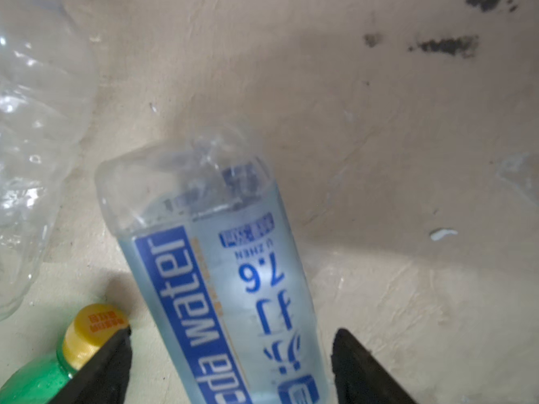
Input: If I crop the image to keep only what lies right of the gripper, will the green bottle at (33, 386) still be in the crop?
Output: no
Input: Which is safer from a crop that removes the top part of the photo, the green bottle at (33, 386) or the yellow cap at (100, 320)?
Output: the green bottle
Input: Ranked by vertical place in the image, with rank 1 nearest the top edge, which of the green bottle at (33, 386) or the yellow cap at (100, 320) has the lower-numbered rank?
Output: the yellow cap
